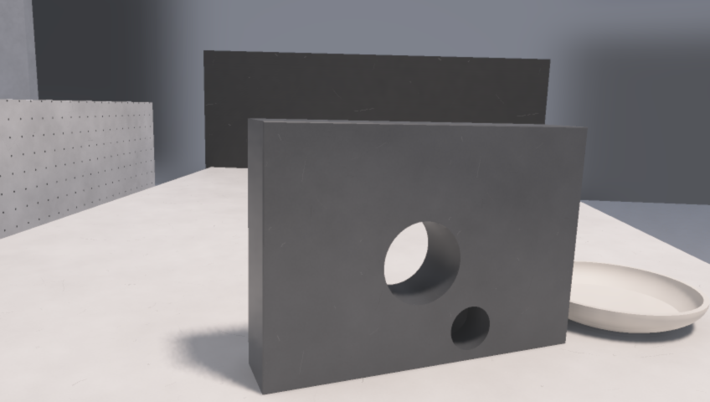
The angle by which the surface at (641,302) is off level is 0°.
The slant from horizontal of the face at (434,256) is 78°.
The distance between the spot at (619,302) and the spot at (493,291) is 5.5 inches.
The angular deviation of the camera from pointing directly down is 80°.
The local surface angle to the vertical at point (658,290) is 45°.
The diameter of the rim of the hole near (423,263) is 1.7 inches.
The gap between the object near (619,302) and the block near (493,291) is 0.4 inches.
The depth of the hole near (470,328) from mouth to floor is 0.8 inches.
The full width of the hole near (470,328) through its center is 1.0 inches.
